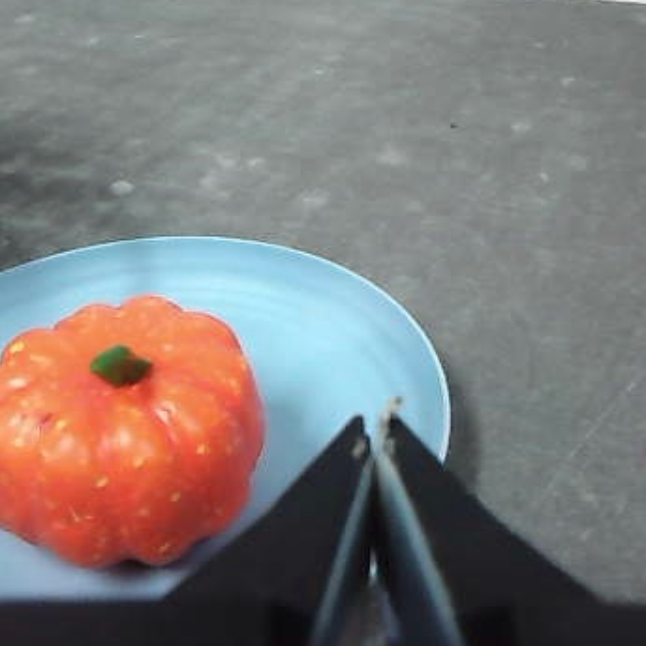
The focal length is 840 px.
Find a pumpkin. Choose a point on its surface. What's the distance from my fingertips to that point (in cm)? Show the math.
Where the fingertips would meet: pixel (374, 437), depth ≈ 13.4 cm
Pumpkin: pixel (119, 430), depth ≈ 22.0 cm
Ahead = object depth − fingertip depth = 22.0 − 13.4 = 8.6 cm
Right of the fingertips ≈ -6.6 cm
Down from the fingertips ≈ 1.5 cm
Total distance = √(ahead² + right² + down²) = √(8.6² + (-6.6)² + 1.5²) = 10.9 cm
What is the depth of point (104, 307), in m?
0.260
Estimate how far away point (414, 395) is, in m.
0.291
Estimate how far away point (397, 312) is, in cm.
31.3
